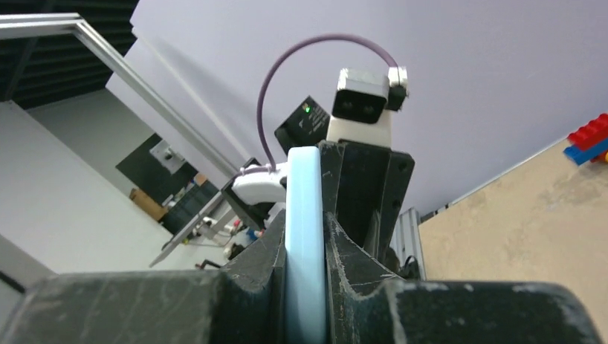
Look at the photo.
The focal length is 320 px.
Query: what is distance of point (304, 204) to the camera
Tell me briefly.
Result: Point (304, 204) has a depth from the camera of 108 mm.
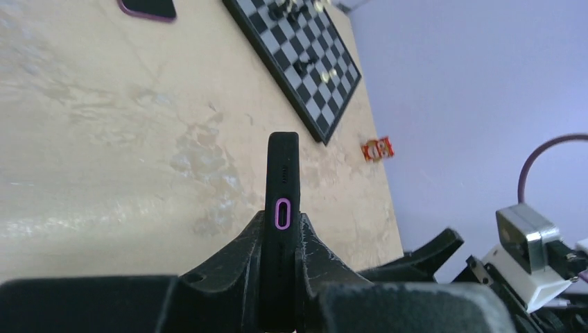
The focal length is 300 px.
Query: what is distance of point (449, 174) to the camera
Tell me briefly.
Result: Point (449, 174) has a depth from the camera of 744 mm.
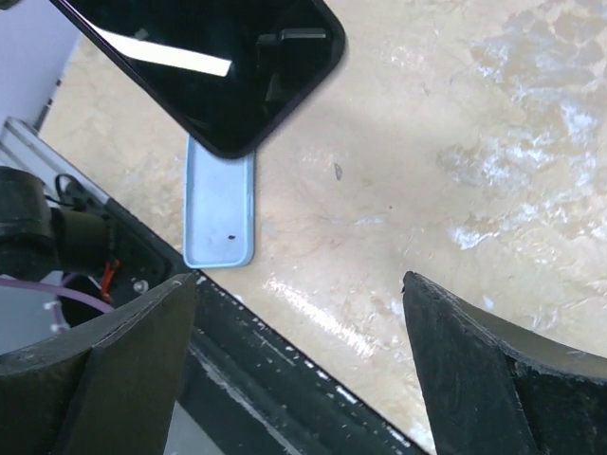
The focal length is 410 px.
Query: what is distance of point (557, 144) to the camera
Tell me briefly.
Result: Point (557, 144) has a depth from the camera of 268 mm.
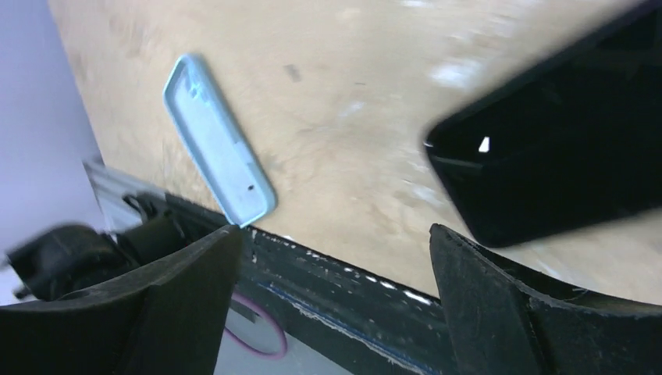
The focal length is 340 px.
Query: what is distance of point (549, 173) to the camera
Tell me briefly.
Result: Point (549, 173) has a depth from the camera of 145 mm.
